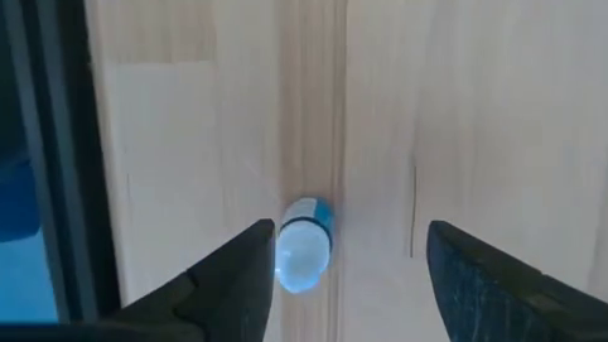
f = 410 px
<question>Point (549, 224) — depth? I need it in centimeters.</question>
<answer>14.1 centimeters from the camera.</answer>
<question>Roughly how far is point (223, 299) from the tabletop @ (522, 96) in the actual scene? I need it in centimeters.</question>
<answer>It comes to 11.9 centimeters.</answer>
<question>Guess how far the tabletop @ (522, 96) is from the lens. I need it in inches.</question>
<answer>Roughly 5.2 inches.</answer>
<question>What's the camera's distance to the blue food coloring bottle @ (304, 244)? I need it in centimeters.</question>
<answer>It's roughly 11.7 centimeters from the lens.</answer>
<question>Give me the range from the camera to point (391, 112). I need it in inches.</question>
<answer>I'd estimate 5.5 inches.</answer>
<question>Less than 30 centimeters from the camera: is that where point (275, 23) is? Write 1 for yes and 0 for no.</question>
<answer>1</answer>
